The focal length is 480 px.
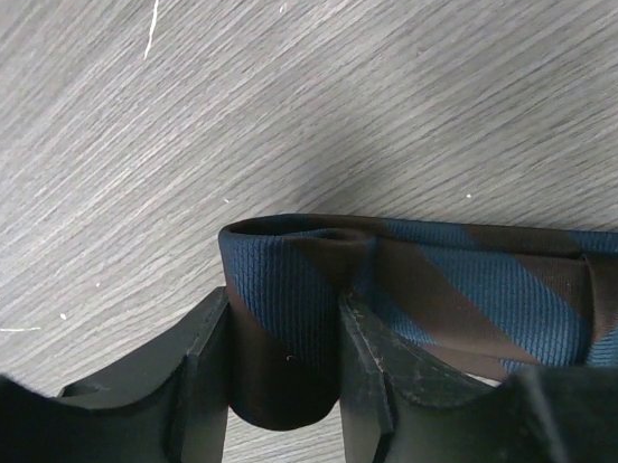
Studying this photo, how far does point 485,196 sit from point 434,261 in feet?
0.090

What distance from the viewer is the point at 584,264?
0.475 ft

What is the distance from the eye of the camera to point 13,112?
24.6cm

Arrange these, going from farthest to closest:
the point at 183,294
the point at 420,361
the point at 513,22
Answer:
the point at 183,294 > the point at 513,22 > the point at 420,361

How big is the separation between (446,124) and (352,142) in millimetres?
34

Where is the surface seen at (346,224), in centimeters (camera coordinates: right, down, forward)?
(1.4, -0.3, 18.2)

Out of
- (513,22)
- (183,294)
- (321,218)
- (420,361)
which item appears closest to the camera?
(420,361)

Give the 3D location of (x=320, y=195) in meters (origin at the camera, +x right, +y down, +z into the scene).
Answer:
(0.004, -0.014, 0.188)

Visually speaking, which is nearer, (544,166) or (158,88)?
(544,166)

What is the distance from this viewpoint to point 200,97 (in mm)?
201

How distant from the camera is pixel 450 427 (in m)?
0.047

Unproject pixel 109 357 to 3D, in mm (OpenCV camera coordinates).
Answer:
(-106, 67, 250)

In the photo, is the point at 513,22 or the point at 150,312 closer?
the point at 513,22

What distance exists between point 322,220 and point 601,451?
149 millimetres

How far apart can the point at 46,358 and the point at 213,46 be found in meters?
0.202

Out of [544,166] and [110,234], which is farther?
[110,234]

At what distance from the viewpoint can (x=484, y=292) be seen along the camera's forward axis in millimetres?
158

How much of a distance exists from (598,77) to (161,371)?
0.147m

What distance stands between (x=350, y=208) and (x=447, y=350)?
0.062 m

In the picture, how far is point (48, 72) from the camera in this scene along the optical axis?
0.232 metres

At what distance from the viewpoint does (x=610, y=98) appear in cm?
14.7

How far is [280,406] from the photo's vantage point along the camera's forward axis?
122mm

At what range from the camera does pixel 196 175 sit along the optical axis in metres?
0.209
